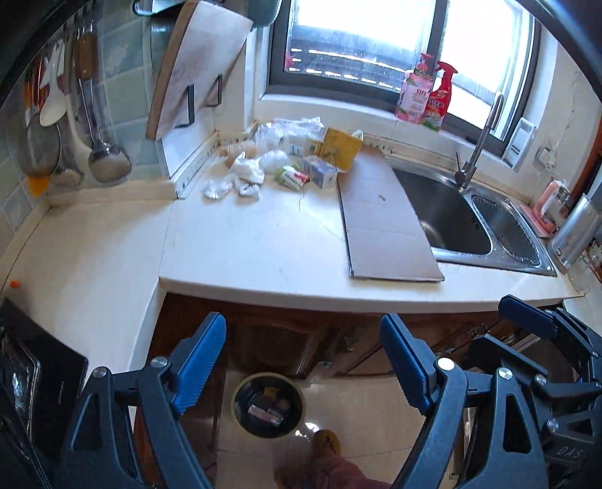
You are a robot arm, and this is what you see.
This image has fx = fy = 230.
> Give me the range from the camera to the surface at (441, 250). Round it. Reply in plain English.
The surface at (441, 250) lies at roughly 0.39 meters from the camera.
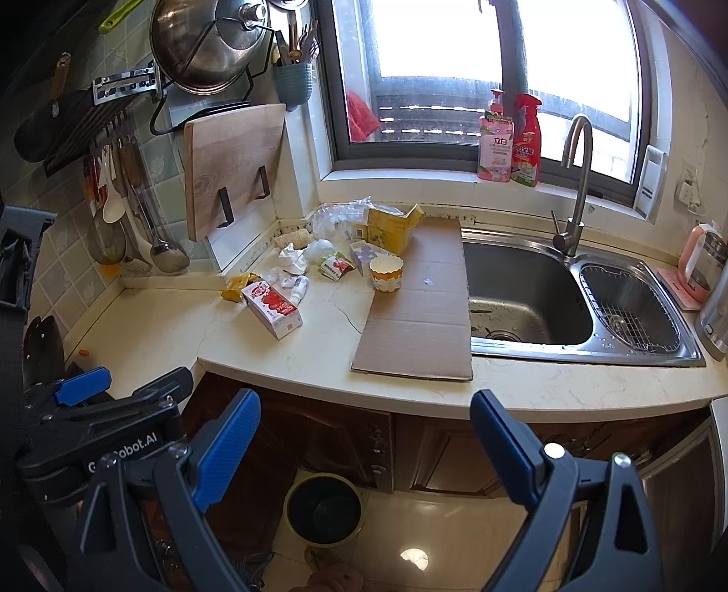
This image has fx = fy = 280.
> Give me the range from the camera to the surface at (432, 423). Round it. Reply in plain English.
The surface at (432, 423) lies at roughly 0.40 meters from the camera.
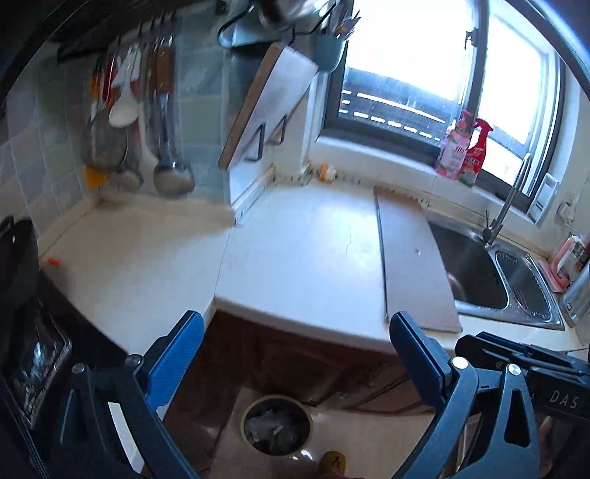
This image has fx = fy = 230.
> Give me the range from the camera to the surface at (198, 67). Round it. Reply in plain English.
The surface at (198, 67) lies at roughly 0.28 meters from the camera.
